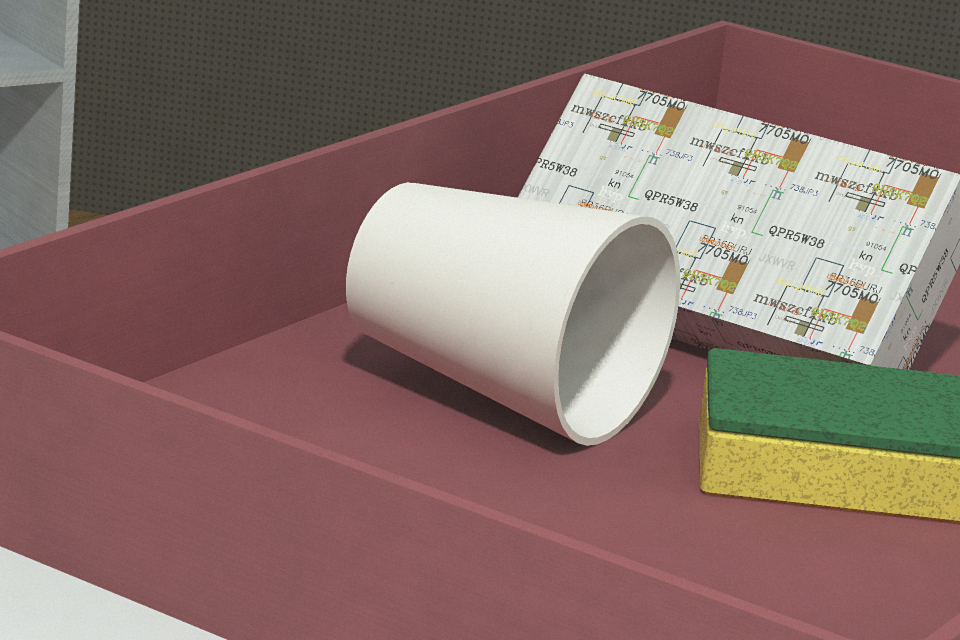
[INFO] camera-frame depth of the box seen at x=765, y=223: 1.22 m
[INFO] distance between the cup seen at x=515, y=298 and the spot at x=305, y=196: 0.15 m
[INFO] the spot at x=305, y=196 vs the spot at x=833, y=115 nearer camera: the spot at x=305, y=196
